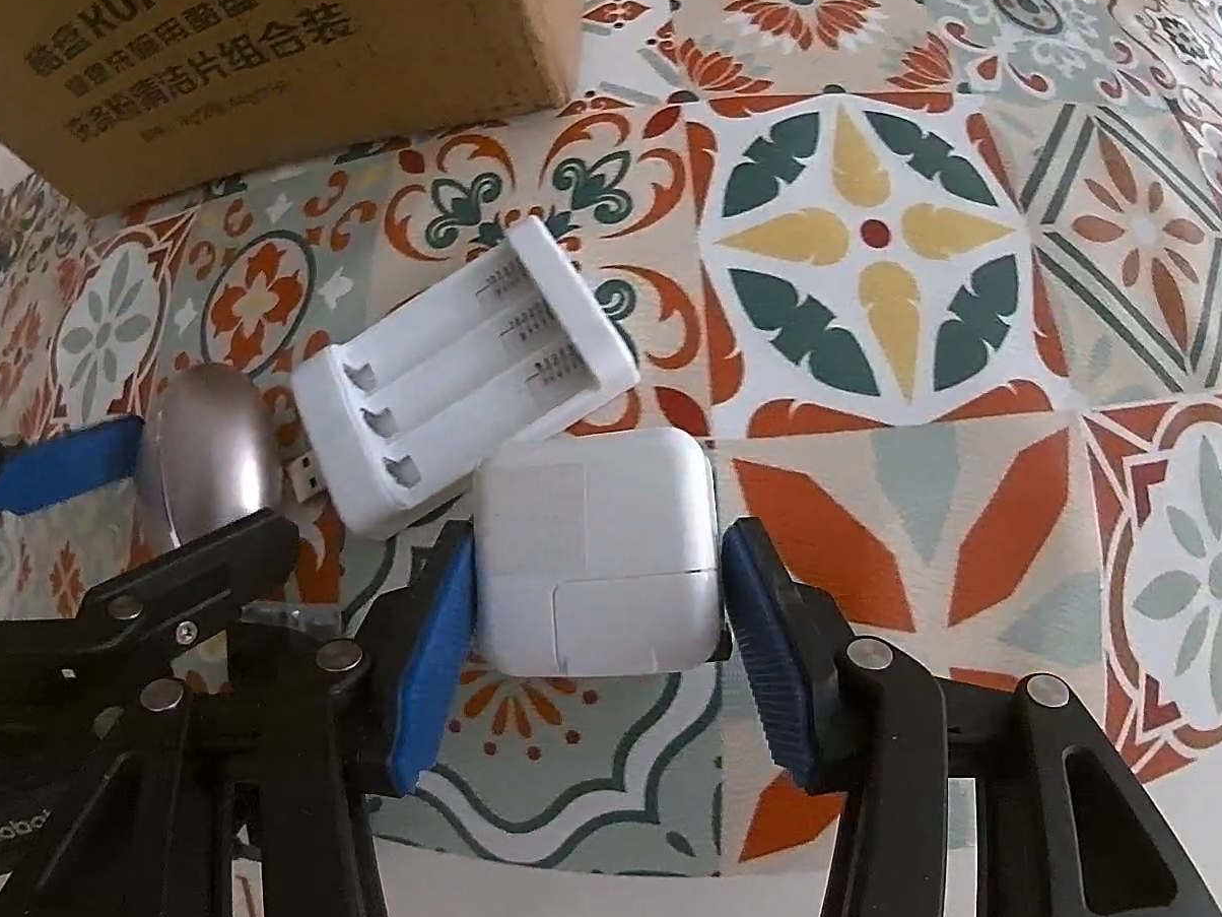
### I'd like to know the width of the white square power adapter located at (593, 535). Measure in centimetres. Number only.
4.2

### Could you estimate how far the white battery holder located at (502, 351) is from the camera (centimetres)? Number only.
14.4

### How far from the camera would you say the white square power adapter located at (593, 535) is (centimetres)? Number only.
10.4

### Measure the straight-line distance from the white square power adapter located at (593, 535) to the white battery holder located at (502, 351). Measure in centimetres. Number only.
5.6

